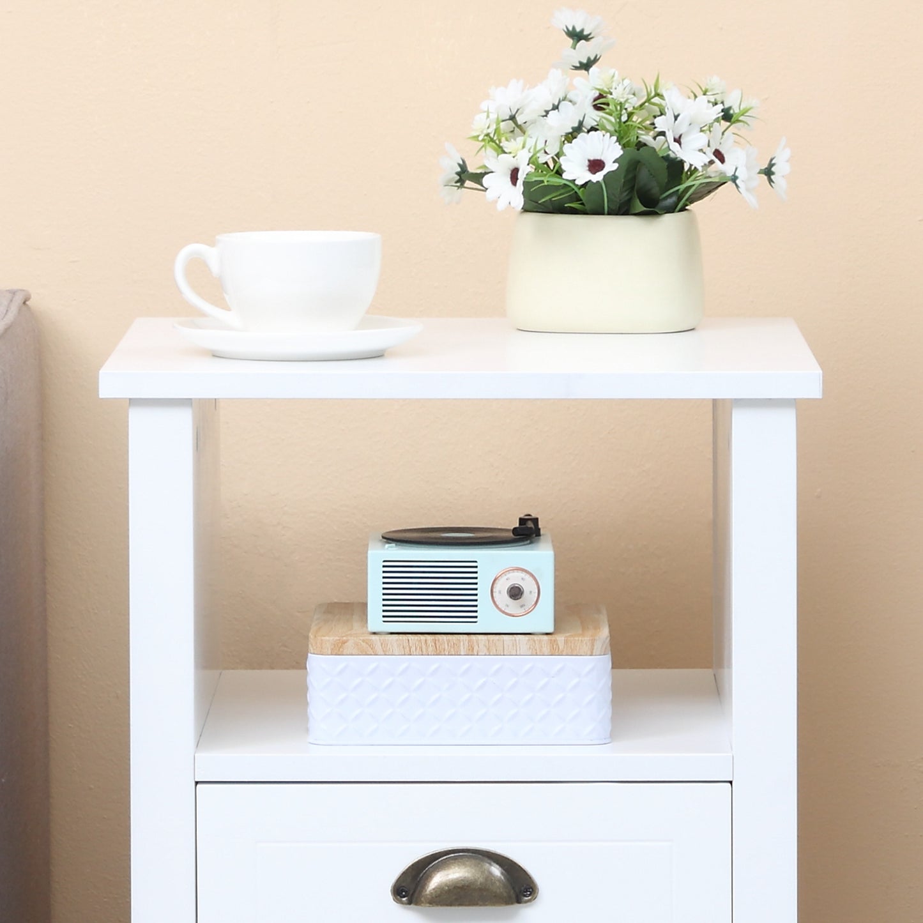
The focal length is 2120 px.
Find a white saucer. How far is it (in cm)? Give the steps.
Position in the image: (299, 342)
Edges: (186, 339), (421, 329)
Span in pixels = sqrt((421 - 186)**2 + (339 - 329)**2) = 235 px
Physical span ~ 13.9 cm
Distance = focal length * physical span / span in pixels = 2120 * 13.9 / 235 = 125.4 cm
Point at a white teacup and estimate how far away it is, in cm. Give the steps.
Position in the image: (288, 279)
Edges: (177, 281), (377, 277)
Span in pixels = sqrt((377 - 177)**2 + (281 - 277)**2) = 200 px
Physical span ~ 12.0 cm
Distance = focal length * physical span / span in pixels = 2120 * 12.0 / 200 = 127.2 cm
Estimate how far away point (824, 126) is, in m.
1.71
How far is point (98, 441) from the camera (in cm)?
174.7
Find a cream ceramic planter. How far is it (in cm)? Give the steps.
Position in the image: (605, 272)
Edges: (508, 274), (701, 272)
Span in pixels = sqrt((701 - 508)**2 + (274 - 272)**2) = 193 px
Physical span ~ 12.5 cm
Distance = focal length * physical span / span in pixels = 2120 * 12.5 / 193 = 137.3 cm
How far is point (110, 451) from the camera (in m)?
1.75
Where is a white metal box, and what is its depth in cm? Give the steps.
Position in the image: (457, 683)
Edges: (307, 683), (609, 683)
Span in pixels = 609 - 307 = 302 px
Physical span ~ 18.1 cm
Distance = focal length * physical span / span in pixels = 2120 * 18.1 / 302 = 127.1 cm
